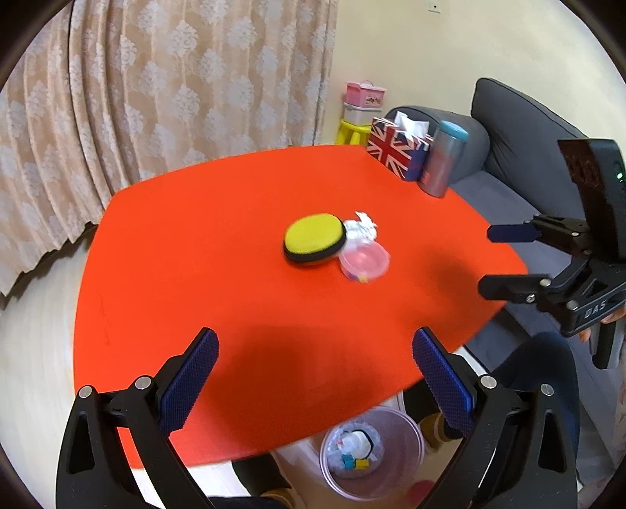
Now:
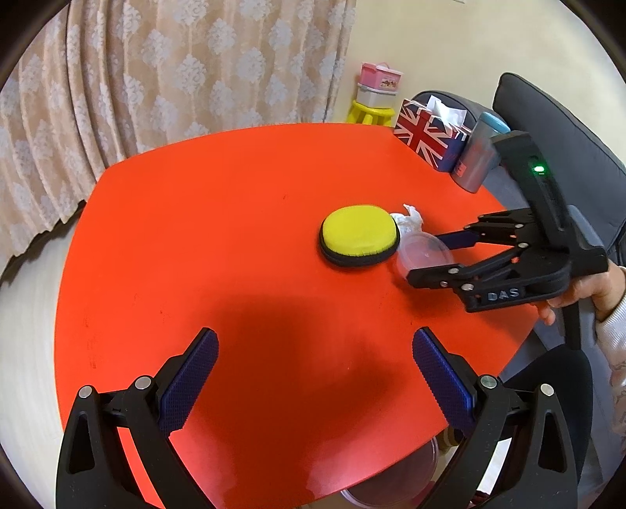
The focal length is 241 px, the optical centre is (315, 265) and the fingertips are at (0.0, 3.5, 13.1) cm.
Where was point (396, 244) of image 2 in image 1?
[340, 241]
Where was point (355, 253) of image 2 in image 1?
[307, 251]
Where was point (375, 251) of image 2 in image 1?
[322, 247]
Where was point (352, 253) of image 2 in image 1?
[304, 252]
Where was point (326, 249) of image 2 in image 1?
[286, 251]
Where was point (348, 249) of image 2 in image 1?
[302, 248]
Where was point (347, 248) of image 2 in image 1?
[301, 248]
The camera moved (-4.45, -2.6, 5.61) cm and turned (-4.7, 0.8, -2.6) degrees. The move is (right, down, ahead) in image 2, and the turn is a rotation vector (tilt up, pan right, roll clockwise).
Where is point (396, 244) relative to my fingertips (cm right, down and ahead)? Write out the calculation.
Same point in image 1: (340, 241)
Lens distortion: small
Corrected for the turn = (340, 241) rotated by (4.7, -0.8, 2.6) degrees = (338, 222)
Parallax in x = 338 - 396 = -58 px
Pixels from centre = 338 - 315 = 23 px
Depth = (focal length * move right - pixels from centre * move ahead) / parallax = (241 * (-4.45) - 23 * 5.61) / (-58) = (-1072.45 - 129.03) / (-58) = -1201.48 / (-58) = 20.7 cm
Right of the camera ≈ 7.2 cm
Down from the camera ≈ -1.9 cm
Offset = (right, down, depth) - fingertips = (7.2, -1.9, 20.7) - (0.0, 3.5, 13.1) = (7.2, -5.4, 7.6) cm
Would closing now pinch that exact spot? no
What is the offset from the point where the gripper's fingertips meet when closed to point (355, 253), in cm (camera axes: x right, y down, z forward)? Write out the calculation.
Same point in image 1: (307, 251)
Lens distortion: small
Corrected for the turn = (307, 251) rotated by (4.7, -0.8, 2.6) degrees = (305, 231)
Parallax in x = 305 - 355 = -50 px
Pixels from centre = 305 - 315 = -10 px
Depth = (focal length * move right - pixels from centre * move ahead) / parallax = (241 * (-4.45) - (-10) * 5.61) / (-50) = (-1072.45 - (-56.1)) / (-50) = -1016.35 / (-50) = 20.3 cm
Right of the camera = (x - centre x) * depth / focal length = (355 - 315) * 20.3 / 241 = 3.4 cm
Down from the camera = (y - centre y) * depth / focal length = (253 - 265) * 20.3 / 241 = -1.0 cm
Offset = (right, down, depth) - fingertips = (3.4, -1.0, 20.3) - (0.0, 3.5, 13.1) = (3.4, -4.5, 7.2) cm
Would closing now pinch that exact spot? no
